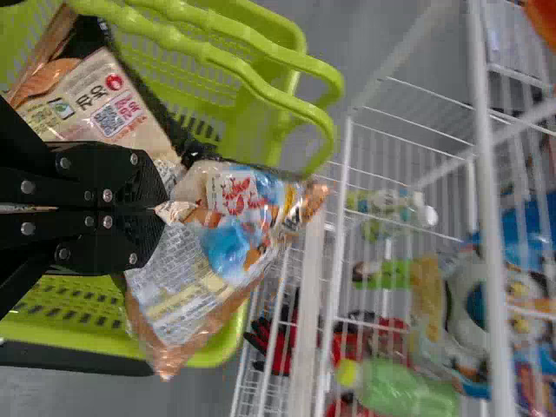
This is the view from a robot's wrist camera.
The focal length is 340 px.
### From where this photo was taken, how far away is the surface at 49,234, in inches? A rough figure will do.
4 in

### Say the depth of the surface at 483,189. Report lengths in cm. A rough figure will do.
25 cm

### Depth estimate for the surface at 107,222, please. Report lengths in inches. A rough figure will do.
5 in

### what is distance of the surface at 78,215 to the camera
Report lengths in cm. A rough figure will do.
11 cm

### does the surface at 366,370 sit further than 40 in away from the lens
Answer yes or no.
no

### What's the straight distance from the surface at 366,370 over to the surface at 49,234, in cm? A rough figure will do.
42 cm

